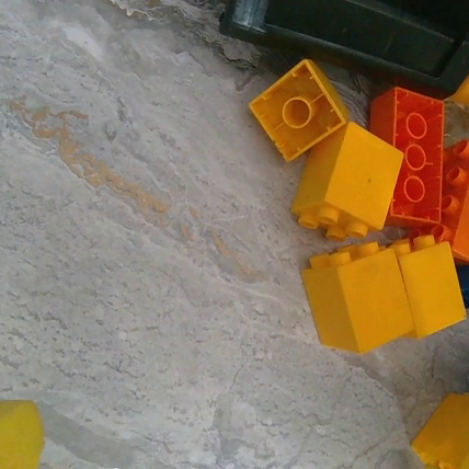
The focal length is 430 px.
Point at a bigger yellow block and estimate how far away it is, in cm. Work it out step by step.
Location: (427, 267)
Opposite edges: (419, 237), (440, 329)
Size in the image = √((440 - 419)² + (329 - 237)²) = 94 px
Real size ≈ 4.4 cm
Distance = focal length × real size / size in the image = 430 × 4.4 / 94 = 20.1 cm
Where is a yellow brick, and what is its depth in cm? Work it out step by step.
Location: (350, 175)
Opposite edges: (330, 236), (366, 131)
Size in the image = √((366 - 330)² + (236 - 131)²) = 111 px
Real size ≈ 5.0 cm
Distance = focal length × real size / size in the image = 430 × 5.0 / 111 = 19.4 cm
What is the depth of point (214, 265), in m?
0.191
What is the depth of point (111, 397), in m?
0.172
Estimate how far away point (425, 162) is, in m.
0.215
